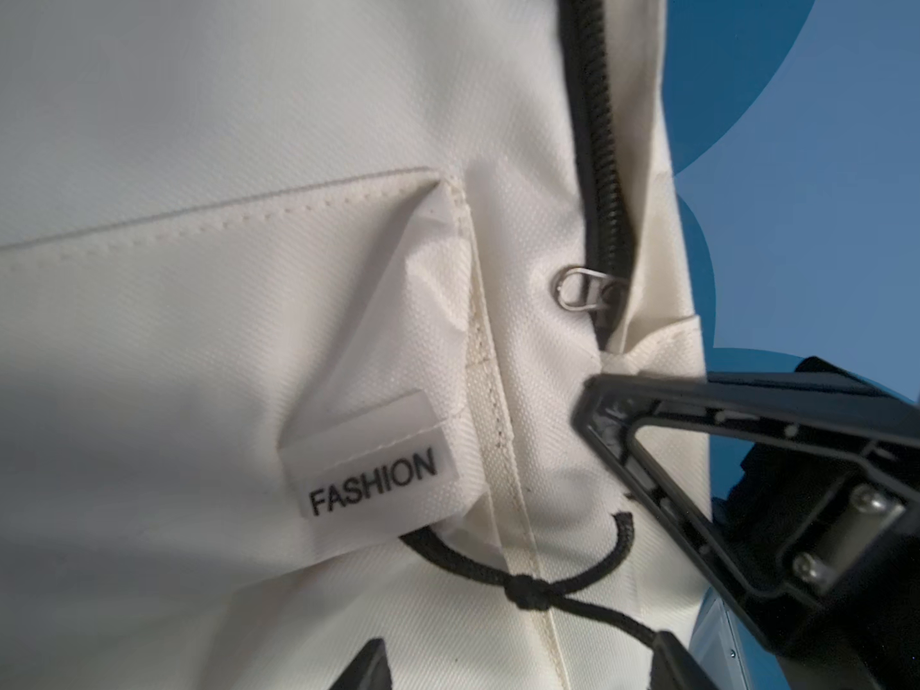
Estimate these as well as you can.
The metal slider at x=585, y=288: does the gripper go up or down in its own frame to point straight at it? up
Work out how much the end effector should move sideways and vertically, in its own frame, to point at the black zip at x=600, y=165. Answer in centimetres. right 1.8, up 8.4
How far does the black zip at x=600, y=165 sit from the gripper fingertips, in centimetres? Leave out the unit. 9.7
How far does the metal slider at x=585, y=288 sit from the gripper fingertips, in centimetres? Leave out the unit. 7.2
